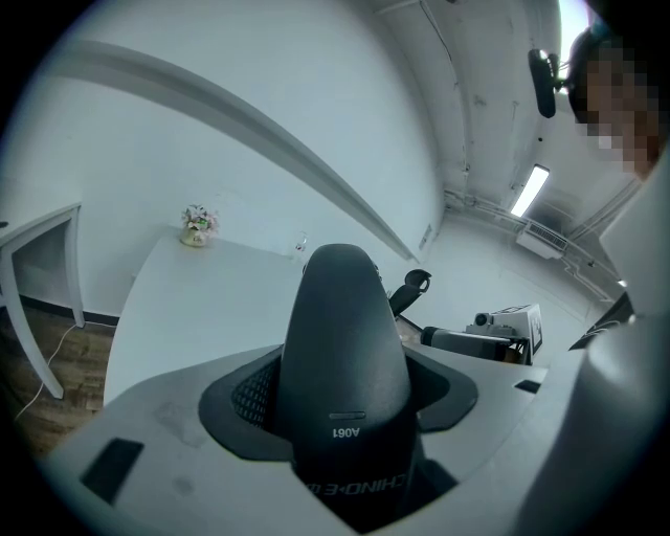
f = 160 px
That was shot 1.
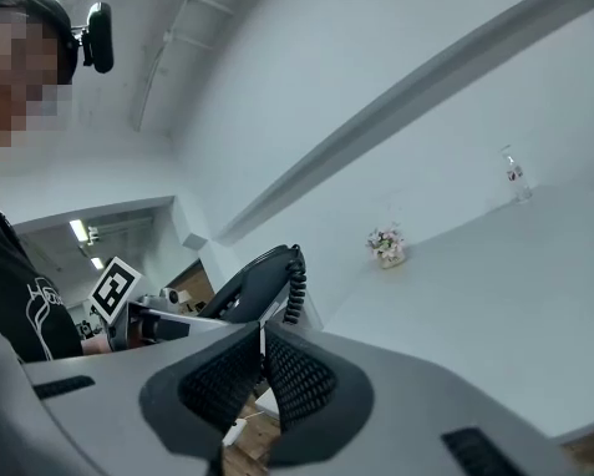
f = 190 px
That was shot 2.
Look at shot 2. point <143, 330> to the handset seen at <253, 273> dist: 14 cm
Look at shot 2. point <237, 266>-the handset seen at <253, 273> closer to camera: the handset seen at <253, 273>
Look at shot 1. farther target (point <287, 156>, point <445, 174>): point <445, 174>
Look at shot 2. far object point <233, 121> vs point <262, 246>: point <262, 246>
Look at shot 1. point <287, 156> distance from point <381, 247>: 169 cm
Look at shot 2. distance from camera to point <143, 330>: 16 cm
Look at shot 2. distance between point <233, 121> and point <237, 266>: 139 cm
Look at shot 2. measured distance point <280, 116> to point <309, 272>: 110 cm
